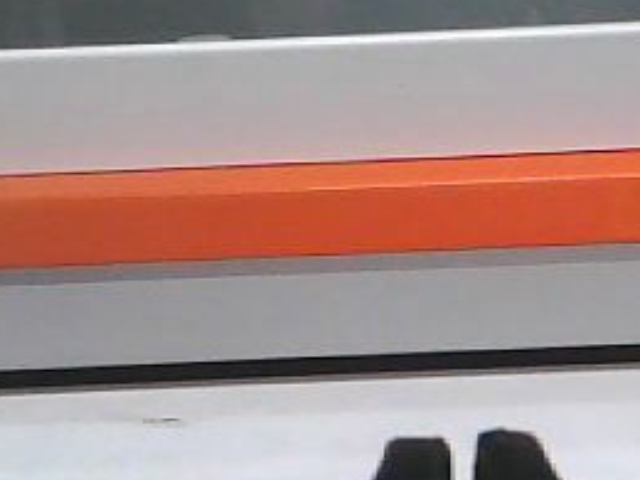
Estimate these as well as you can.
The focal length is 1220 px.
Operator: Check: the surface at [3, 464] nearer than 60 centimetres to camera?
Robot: Yes
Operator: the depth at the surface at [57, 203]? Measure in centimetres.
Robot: 35.5 centimetres
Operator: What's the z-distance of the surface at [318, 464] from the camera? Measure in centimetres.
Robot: 34.6 centimetres
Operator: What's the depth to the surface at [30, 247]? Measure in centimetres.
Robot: 36.0 centimetres
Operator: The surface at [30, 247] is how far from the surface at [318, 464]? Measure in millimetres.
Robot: 103 millimetres
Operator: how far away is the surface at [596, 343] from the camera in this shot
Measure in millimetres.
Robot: 379 millimetres
